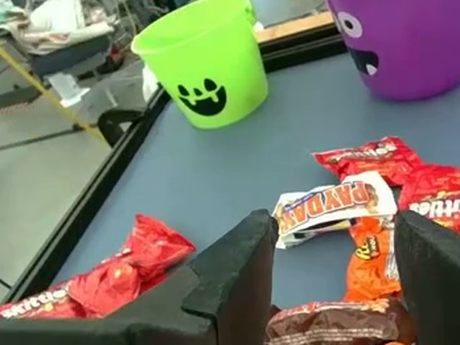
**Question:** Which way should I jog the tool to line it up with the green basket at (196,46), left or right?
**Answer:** left

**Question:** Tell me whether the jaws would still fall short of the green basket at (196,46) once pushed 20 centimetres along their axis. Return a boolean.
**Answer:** true

